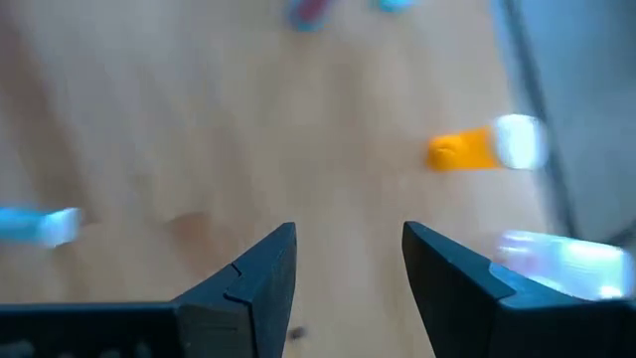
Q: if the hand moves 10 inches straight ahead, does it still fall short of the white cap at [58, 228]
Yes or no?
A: No.
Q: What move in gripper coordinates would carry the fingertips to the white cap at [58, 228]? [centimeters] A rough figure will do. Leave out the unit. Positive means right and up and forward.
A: [-22, -7, 13]
